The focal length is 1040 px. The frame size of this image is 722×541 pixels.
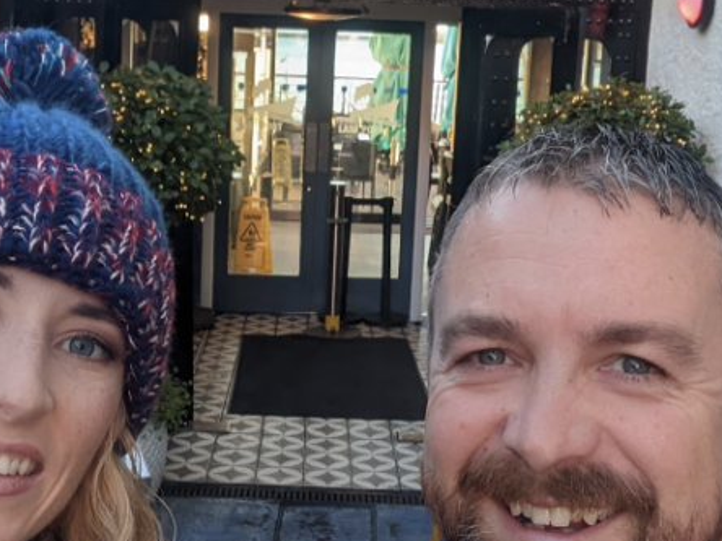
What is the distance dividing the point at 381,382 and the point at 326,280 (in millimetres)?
1847

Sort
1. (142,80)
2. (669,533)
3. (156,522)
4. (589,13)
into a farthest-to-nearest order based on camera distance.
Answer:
(589,13), (142,80), (156,522), (669,533)

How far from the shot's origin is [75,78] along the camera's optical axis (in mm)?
1539

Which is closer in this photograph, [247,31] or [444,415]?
[444,415]

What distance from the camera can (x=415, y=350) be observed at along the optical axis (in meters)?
8.51

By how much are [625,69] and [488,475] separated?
519 centimetres

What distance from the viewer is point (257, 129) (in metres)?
9.13

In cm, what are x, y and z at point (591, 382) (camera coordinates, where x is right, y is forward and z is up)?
(28, 126, -14)

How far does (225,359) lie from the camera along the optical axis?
7.98 metres

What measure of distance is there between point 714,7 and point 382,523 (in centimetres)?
303

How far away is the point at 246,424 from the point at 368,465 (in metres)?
0.95

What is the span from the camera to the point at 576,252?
126cm

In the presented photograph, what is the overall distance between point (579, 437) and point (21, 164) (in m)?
0.81

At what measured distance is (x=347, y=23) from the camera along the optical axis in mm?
8915

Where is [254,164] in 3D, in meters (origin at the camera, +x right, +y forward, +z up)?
(-0.95, 9.20, 0.94)

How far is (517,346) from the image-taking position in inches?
50.7

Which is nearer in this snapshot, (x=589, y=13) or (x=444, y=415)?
(x=444, y=415)

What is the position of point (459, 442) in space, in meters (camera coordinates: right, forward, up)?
(0.12, 1.31, -0.22)

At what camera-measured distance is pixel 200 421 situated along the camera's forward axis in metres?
6.48

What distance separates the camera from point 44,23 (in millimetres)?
5906

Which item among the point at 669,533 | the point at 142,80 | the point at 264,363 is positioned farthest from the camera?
the point at 264,363

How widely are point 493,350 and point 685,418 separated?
24 cm

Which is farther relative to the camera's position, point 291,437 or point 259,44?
point 259,44
